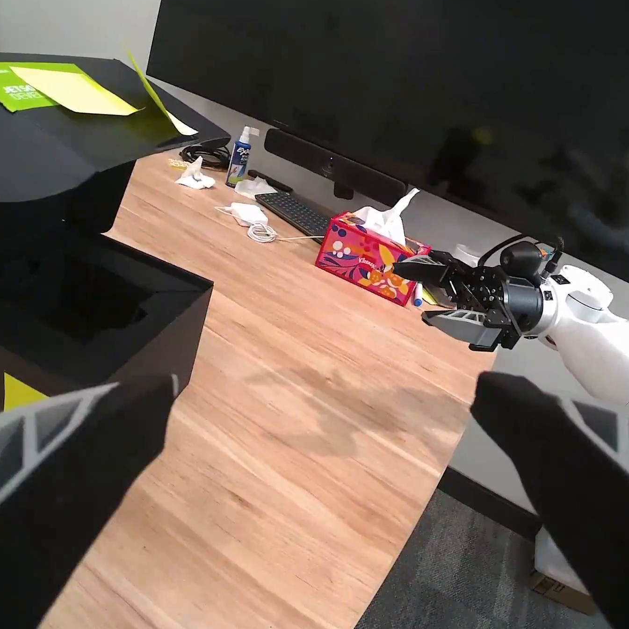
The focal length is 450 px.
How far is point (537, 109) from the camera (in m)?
1.046
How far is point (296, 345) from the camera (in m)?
0.740
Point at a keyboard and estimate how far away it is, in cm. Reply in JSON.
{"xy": [297, 212], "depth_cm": 132.5}
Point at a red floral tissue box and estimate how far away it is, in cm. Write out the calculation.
Location: (355, 254)
Opposite edges: (360, 285), (381, 236)
Size in the image = sqrt((381 - 360)^2 + (285 - 236)^2) = 53 px
True size: about 12.2 cm
Distance = focal length * true size / size in the image = 450 * 12.2 / 53 = 103.6 cm
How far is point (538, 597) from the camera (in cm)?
123.4
